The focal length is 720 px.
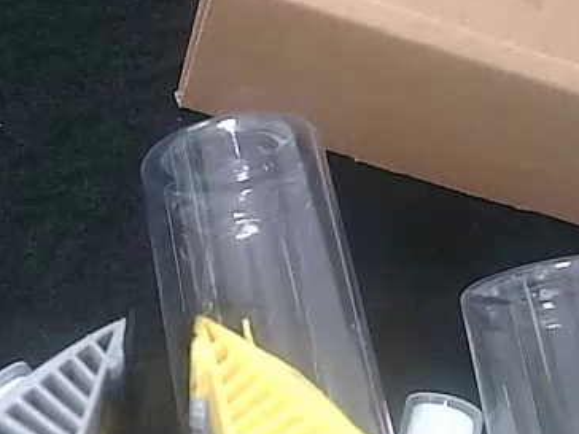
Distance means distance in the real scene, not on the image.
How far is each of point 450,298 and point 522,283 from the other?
0.03 m

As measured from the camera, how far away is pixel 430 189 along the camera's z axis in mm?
207

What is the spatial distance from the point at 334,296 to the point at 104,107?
0.284 ft

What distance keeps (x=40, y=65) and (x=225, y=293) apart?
0.304ft

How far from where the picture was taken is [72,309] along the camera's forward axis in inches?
6.57

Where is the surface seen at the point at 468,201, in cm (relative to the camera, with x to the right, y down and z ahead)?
(4.9, -0.4, 20.9)

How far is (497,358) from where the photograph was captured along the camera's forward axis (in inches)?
6.70

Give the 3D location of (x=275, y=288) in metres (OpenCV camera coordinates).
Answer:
(-0.003, 0.014, 0.146)

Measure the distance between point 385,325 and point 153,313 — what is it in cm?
5.9

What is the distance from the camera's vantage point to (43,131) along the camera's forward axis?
18.5 centimetres

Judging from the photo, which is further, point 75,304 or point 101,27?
point 101,27

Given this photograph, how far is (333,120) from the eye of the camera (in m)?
0.18

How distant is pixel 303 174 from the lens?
156 millimetres

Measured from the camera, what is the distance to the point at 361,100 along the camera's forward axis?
17.1 cm

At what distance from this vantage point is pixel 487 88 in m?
0.16

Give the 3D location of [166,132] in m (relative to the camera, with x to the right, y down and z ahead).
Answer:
(-0.033, -0.023, 0.194)

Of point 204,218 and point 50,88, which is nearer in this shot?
point 204,218

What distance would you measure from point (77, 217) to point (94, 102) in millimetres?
35

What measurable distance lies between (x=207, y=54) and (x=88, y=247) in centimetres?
5.5

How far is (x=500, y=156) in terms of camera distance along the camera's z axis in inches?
7.15
